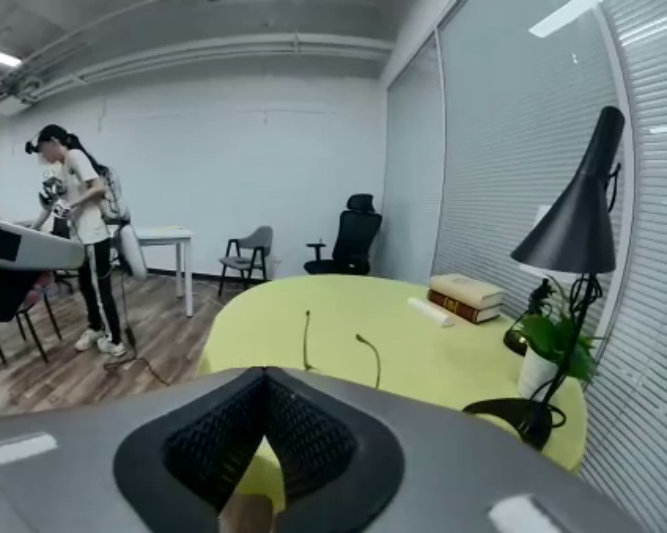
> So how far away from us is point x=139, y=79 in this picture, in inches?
74.9 inches
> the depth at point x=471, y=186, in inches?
48.9 inches
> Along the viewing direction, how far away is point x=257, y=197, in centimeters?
261.2 centimeters
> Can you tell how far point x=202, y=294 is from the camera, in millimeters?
2334 millimeters
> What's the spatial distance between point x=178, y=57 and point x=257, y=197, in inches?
74.6 inches
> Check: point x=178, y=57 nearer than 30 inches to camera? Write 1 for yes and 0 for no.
0
